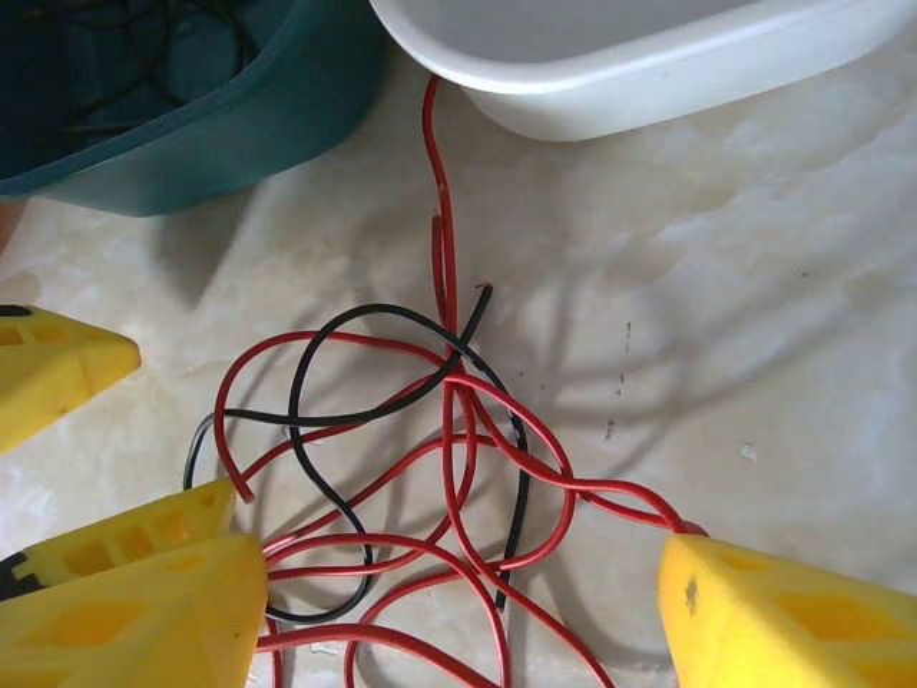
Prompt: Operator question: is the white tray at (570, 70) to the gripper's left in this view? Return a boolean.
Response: False

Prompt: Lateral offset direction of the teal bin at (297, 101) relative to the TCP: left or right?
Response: Left

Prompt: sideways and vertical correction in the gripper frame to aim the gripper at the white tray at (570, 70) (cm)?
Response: 2.4 cm to the right and 7.4 cm up

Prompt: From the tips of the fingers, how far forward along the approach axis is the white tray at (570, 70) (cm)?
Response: 6.7 cm

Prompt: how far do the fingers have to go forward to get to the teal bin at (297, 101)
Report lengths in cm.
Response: 11.3 cm

